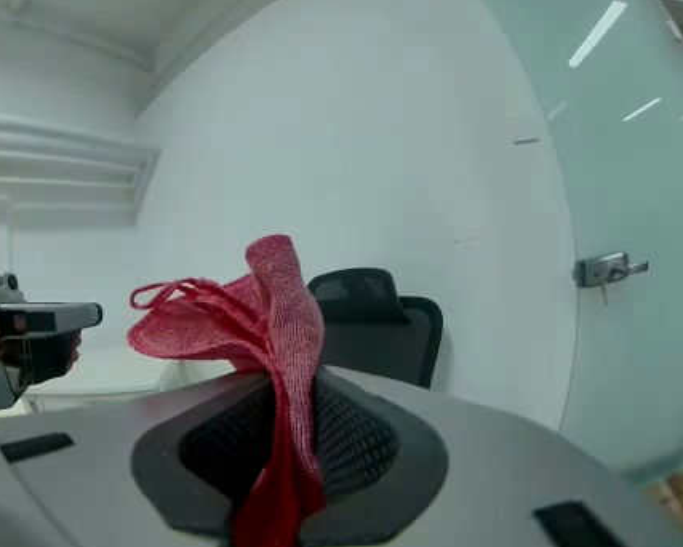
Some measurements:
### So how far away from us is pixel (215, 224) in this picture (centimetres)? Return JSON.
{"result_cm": 116.2}

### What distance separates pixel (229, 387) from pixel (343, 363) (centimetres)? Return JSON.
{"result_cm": 83.0}

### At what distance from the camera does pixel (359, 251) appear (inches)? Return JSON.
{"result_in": 36.1}

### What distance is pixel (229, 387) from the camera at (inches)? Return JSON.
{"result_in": 3.2}

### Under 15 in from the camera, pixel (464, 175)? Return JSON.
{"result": false}

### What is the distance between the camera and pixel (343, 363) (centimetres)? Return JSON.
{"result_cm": 85.9}

